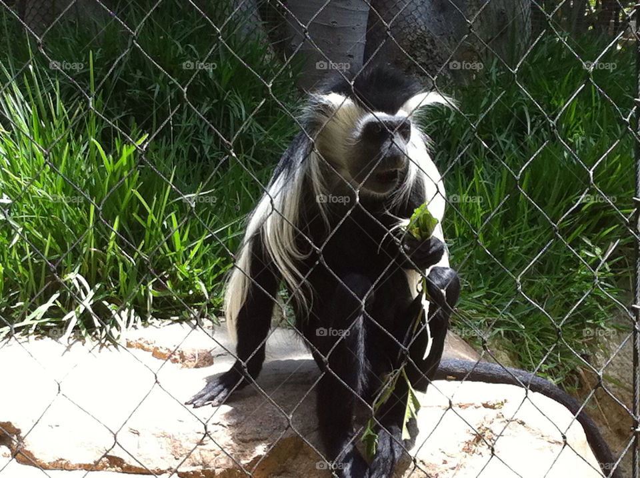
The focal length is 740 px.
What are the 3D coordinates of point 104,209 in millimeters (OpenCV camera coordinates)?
(-879, -122, 3025)

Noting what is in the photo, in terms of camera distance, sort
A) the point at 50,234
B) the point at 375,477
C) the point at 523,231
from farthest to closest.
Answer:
the point at 523,231, the point at 50,234, the point at 375,477

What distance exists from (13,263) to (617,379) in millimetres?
2734

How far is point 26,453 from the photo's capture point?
7.01 feet

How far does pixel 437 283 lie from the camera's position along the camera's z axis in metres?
2.15

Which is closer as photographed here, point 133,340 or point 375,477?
point 375,477

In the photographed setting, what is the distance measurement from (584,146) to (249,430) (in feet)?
8.09

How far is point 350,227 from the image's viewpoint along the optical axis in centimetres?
229

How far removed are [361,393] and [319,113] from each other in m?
0.87

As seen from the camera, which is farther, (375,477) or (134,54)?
(134,54)

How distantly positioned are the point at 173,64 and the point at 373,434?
235cm

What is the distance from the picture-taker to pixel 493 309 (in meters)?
3.34

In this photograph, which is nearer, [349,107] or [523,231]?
[349,107]

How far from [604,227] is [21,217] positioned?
8.79 ft

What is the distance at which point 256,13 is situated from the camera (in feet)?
14.7

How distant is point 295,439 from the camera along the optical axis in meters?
2.17

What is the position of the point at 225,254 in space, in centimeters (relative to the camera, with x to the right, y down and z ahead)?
(-42, 7, 326)

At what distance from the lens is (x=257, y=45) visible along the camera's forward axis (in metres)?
4.02

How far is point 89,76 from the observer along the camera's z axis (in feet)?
12.3

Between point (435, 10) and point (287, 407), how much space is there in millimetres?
3193

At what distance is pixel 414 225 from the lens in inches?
79.0

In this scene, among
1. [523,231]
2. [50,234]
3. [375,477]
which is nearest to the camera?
[375,477]

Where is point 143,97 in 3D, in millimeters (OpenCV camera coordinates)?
(-904, -725, 3793)
